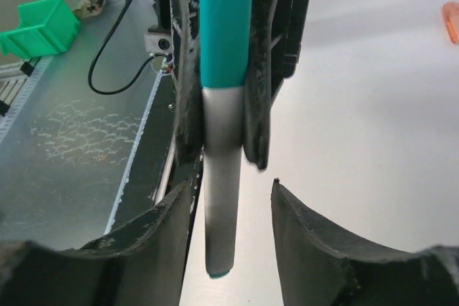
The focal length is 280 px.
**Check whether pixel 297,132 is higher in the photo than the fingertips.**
yes

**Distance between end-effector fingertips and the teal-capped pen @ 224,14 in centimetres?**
9.7

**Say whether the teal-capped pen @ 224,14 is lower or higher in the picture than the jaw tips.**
higher

